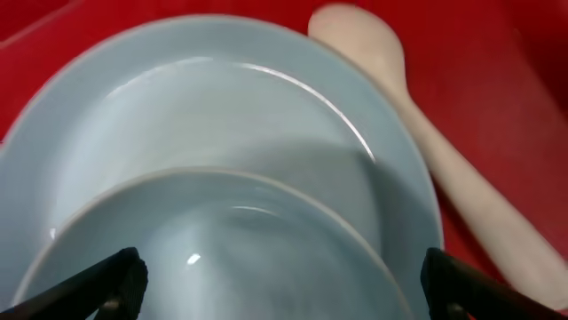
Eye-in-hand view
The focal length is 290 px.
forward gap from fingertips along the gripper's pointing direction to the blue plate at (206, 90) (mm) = 59
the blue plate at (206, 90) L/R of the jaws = left
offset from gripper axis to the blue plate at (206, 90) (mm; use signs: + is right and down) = (-34, -44)
